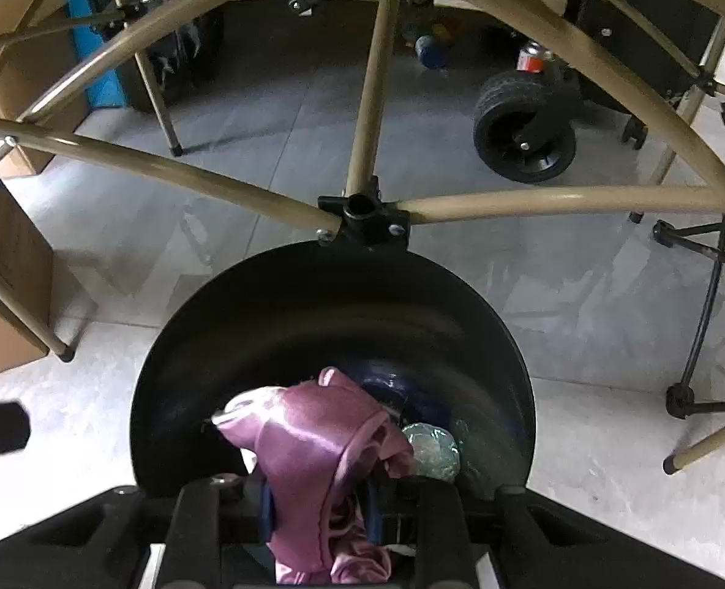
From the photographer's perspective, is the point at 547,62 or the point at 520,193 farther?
the point at 547,62

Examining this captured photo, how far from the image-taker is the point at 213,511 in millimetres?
73

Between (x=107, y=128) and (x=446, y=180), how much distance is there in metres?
0.724

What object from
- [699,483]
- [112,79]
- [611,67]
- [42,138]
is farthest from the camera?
[112,79]

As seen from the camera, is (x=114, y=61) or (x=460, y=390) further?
(x=460, y=390)

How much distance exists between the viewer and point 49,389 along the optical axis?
50.8 cm

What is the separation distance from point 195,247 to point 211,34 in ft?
1.218

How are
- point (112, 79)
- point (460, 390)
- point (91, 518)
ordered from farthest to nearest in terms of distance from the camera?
point (112, 79) → point (460, 390) → point (91, 518)

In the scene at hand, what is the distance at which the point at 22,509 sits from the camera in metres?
0.412

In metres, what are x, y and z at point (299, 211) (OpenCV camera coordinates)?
(-0.032, -0.044, 0.234)

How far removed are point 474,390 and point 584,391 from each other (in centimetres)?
29.7

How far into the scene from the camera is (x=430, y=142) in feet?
2.525

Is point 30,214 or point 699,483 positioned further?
point 30,214

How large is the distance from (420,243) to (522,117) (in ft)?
0.866

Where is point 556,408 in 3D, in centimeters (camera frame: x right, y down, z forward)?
(23.7, 13.0, 50.4)

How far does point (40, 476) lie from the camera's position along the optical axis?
439 mm

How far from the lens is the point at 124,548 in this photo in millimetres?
60

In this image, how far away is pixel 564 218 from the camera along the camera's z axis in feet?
2.221

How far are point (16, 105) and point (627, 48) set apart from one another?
1.076m

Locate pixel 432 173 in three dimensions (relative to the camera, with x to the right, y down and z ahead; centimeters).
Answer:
(11.6, -19.9, 72.2)

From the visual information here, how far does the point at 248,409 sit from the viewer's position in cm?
10.3

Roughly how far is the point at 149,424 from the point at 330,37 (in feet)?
3.561

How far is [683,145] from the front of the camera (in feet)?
0.465
